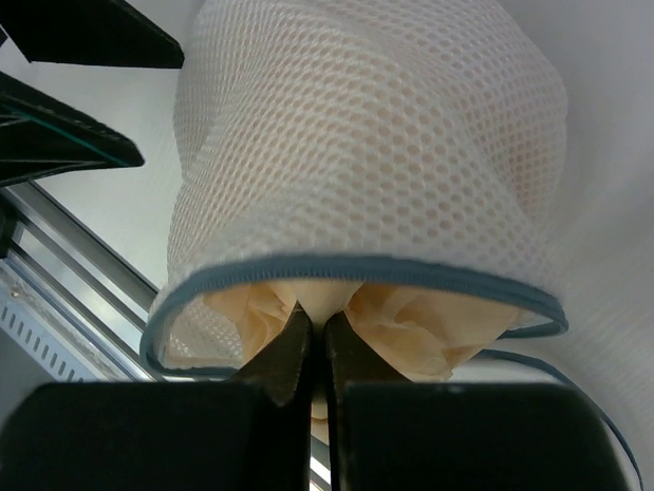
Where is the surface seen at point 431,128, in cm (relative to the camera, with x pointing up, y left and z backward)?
(2.7, -2.4, -9.7)

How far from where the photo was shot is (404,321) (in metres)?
0.14

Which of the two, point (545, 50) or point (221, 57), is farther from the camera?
point (545, 50)

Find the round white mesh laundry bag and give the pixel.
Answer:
[369, 132]

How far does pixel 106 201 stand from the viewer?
30.5 cm

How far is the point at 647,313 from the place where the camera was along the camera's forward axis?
0.20 m

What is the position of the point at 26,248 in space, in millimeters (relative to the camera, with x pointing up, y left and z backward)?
(-3, 255, -346)

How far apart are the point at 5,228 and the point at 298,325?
34.6 centimetres

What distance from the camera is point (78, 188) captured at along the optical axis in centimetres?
31.2

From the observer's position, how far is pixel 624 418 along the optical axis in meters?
0.21

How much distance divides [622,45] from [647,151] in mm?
49

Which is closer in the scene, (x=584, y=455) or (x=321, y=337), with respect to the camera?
(x=584, y=455)

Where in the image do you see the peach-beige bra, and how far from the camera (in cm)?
(411, 316), 13.7 cm

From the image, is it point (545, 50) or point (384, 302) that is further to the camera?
point (545, 50)

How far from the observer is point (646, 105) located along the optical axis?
0.608 ft

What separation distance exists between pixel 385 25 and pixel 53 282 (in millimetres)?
351

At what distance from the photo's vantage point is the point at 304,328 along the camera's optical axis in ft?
0.36

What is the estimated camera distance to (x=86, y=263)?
32.5 centimetres

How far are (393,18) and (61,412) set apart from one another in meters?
0.11
